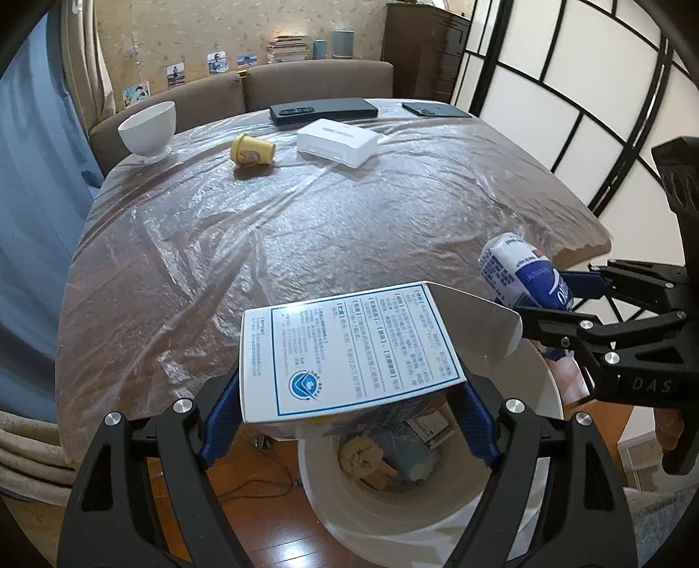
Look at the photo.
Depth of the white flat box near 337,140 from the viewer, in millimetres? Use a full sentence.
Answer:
The white flat box near 337,140 is at a depth of 229 mm.
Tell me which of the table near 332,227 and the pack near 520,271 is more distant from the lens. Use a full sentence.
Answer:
For the table near 332,227 versus the pack near 520,271, the deeper object is the table.
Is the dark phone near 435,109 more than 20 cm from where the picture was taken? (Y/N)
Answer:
Y.
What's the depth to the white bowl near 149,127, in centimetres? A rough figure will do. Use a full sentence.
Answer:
Seen from the camera, the white bowl near 149,127 lies at a depth of 20 cm.
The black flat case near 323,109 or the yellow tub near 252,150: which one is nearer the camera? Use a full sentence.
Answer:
Between the yellow tub near 252,150 and the black flat case near 323,109, the nearer to the camera turns out to be the yellow tub.
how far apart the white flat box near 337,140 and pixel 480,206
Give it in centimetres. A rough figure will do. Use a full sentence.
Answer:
Going straight from the white flat box near 337,140 to pixel 480,206 covers 15 cm.
